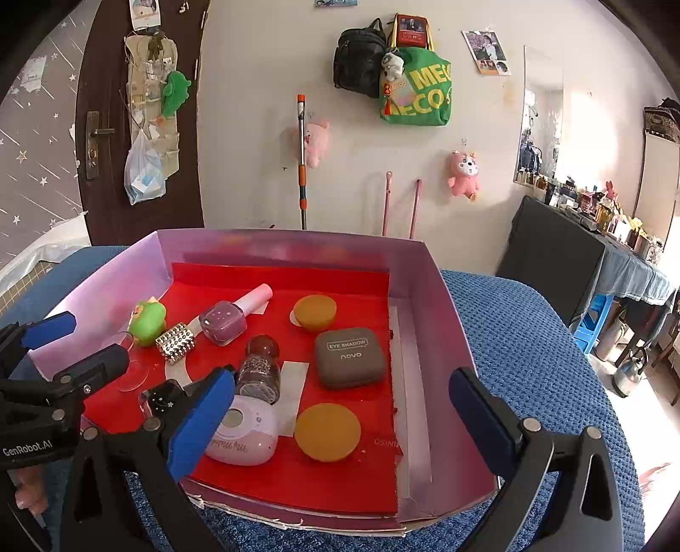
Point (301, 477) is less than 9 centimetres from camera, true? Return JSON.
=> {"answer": false}
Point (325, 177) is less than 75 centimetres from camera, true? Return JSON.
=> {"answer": false}
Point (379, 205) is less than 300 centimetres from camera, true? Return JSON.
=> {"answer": true}
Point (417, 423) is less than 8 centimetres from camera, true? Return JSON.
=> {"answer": false}
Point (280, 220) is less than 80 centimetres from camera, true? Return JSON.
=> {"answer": false}
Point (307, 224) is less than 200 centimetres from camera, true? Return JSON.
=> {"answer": true}
